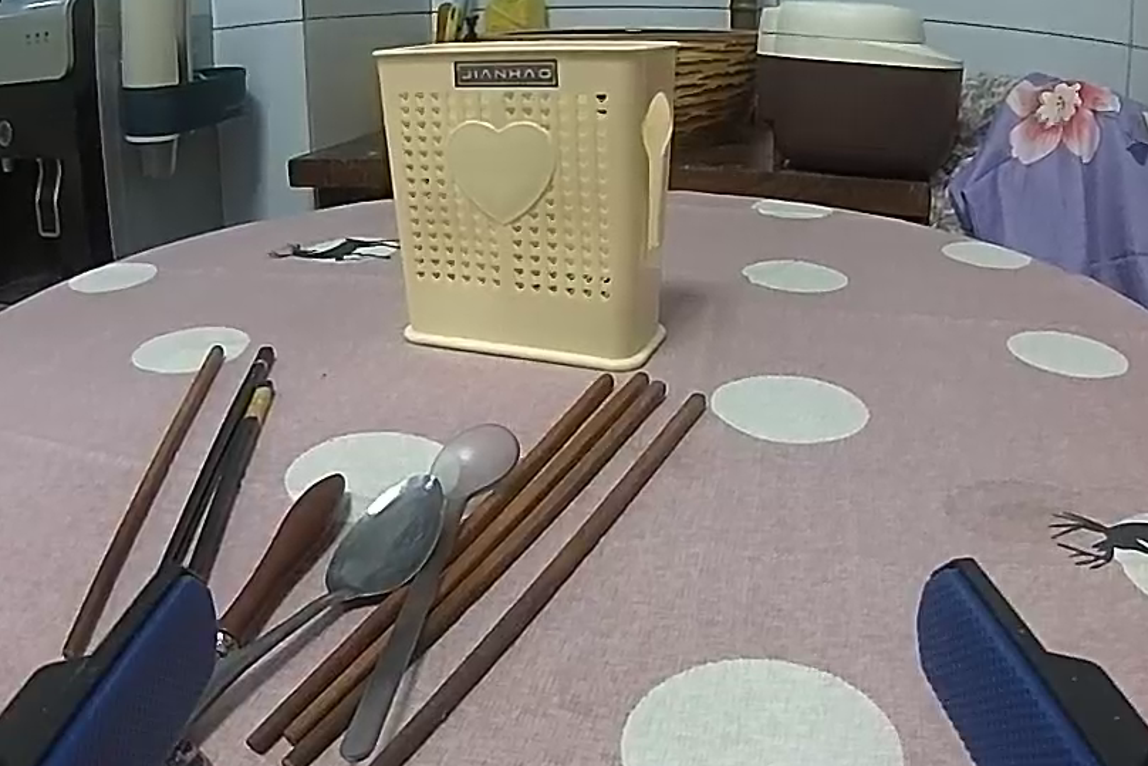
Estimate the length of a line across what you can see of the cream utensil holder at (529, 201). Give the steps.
Real size: about 15.8 cm
Edges: (516, 355), (526, 38)
Apparent size = sqrt((526 - 516)^2 + (355 - 38)^2) = 317 px
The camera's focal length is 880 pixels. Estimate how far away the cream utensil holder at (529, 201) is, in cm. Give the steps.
Depth = focal length * real size / apparent size = 880 * 15.8 / 317 = 43.9 cm
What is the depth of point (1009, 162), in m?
0.848
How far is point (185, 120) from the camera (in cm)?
99.0
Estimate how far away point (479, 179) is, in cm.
41.9
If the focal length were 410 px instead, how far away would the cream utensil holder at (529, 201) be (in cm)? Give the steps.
Depth = focal length * real size / apparent size = 410 * 15.8 / 317 = 20.4 cm
